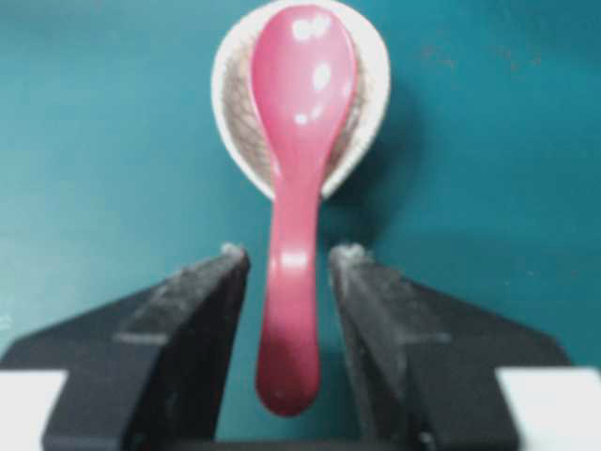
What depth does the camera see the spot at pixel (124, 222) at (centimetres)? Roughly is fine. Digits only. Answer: 23
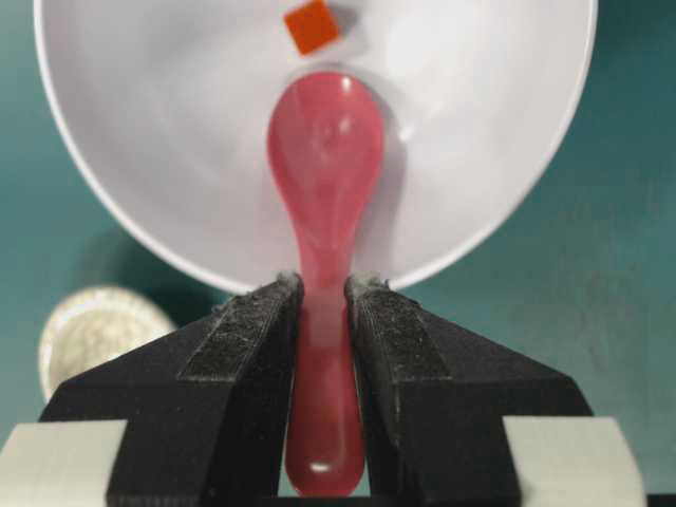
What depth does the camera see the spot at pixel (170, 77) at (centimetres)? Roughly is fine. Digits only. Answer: 23
